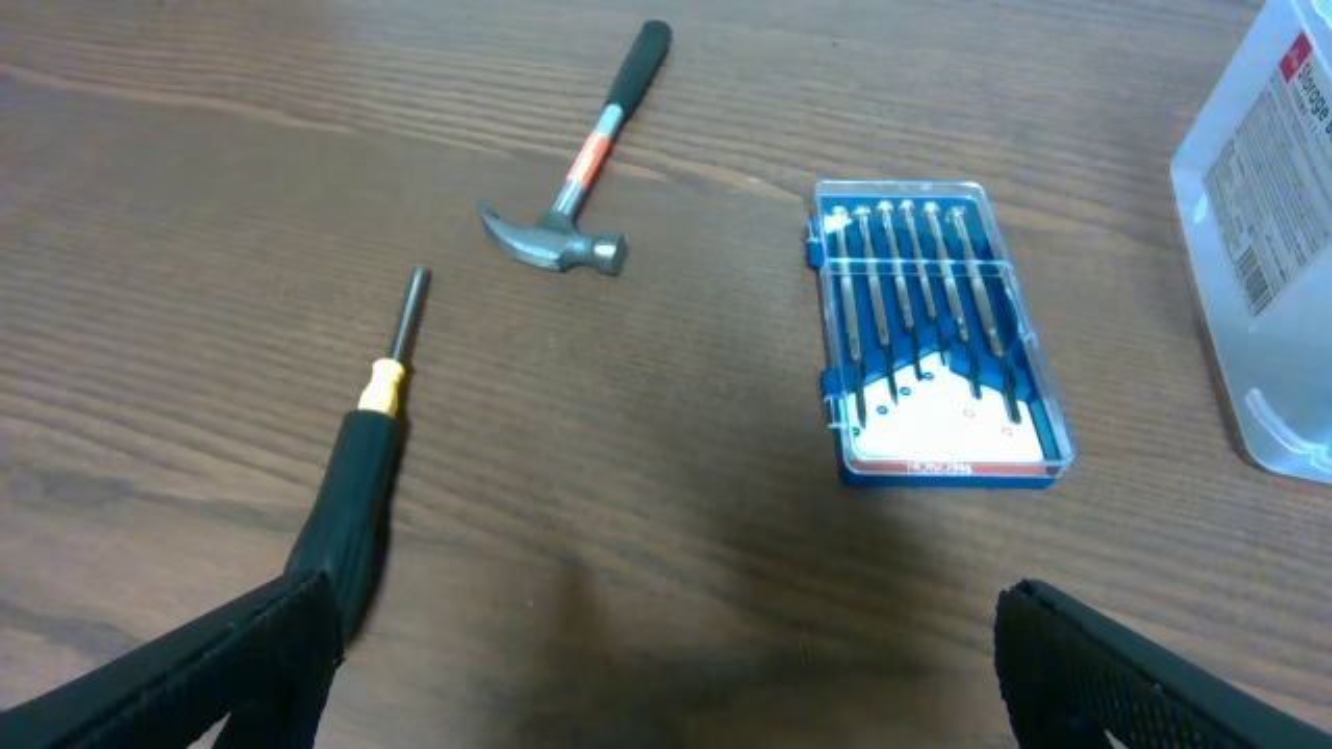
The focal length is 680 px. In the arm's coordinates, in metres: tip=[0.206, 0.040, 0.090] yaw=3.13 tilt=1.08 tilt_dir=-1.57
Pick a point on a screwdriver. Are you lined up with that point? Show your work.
Screwdriver: at (336, 550)
Spot straight below the gripper: (671, 728)
Error right in the picture ≈ -0.096 m
Error up in the picture ≈ 0.043 m
Picture right, in the arm's axes = (cos(yaw), sin(yaw)) = (cos(3.13), sin(3.13)) = (-1.000, 0.012)
Picture up, in the arm's axes = (-sin(yaw), cos(yaw)) = (-0.012, -1.000)
Move = error right × picture right + error up × picture up = -0.096 × (-1.000, 0.012) + 0.043 × (-0.012, -1.000) = (0.095, -0.044) m
Target = tip + move = (0.206, 0.040) + (0.095, -0.044) = (0.301, -0.004) m
Length of the move = √(0.095² + (-0.044)²) = 0.105 m
Lined up (within 0.02 m)? 0.105 ≥ 0.02, so no
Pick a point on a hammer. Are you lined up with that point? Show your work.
Hammer: at (548, 246)
Spot straight below the gripper: (671, 728)
Error right in the picture ≈ -0.050 m
Error up in the picture ≈ 0.169 m
Picture right, in the arm's axes = (cos(yaw), sin(yaw)) = (cos(3.13), sin(3.13)) = (-1.000, 0.012)
Picture up, in the arm's axes = (-sin(yaw), cos(yaw)) = (-0.012, -1.000)
Move = error right × picture right + error up × picture up = -0.050 × (-1.000, 0.012) + 0.169 × (-0.012, -1.000) = (0.048, -0.170) m
Target = tip + move = (0.206, 0.040) + (0.048, -0.170) = (0.254, -0.130) m
Length of the move = √(0.048² + (-0.170)²) = 0.177 m
Lined up (within 0.02 m)? 0.177 ≥ 0.02, so no
